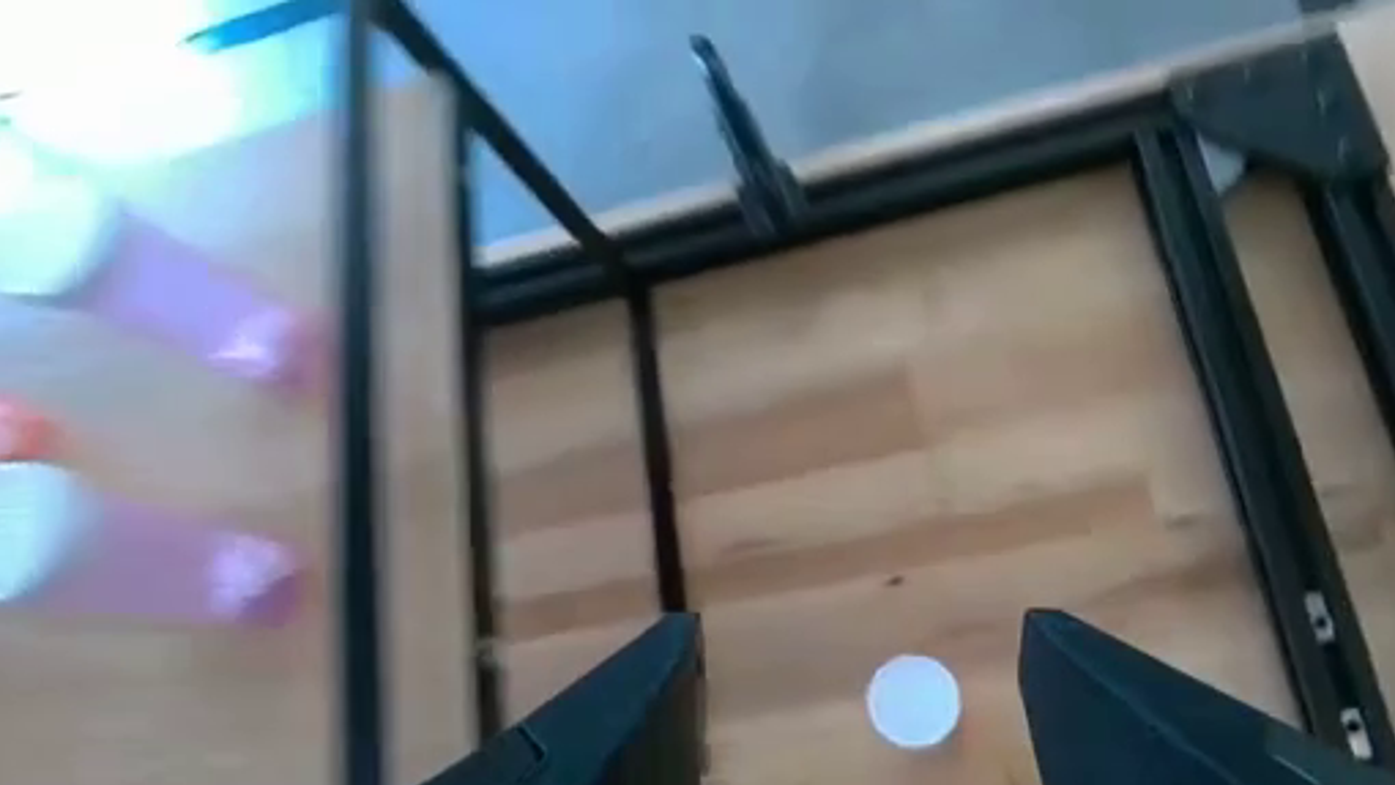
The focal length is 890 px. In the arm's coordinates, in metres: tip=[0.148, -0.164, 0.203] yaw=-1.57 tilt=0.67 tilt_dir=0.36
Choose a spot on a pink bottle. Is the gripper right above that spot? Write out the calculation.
Pink bottle: at (39, 542)
Going straight down, the gripper lands at: (995, 701)
Offset right in the image ≈ -0.152 m
Offset up in the image ≈ 0.022 m
Image right, in the arm's axes = (cos(yaw), sin(yaw)) = (cos(-1.57), sin(-1.57)) = (0.001, -1.000)
Image up, in the arm's axes = (-sin(yaw), cos(yaw)) = (1.000, 0.001)
Move = offset right · image right + offset up · image up = -0.152 · (0.001, -1.000) + 0.022 · (1.000, 0.001) = (0.022, 0.152) m
Goal = tip + move = (0.148, -0.164) + (0.022, 0.152) = (0.170, -0.012) m
Distance to move = √(0.022² + 0.152²) = 0.154 m
Lined up (within 0.02 m)? 0.154 ≥ 0.02, so no
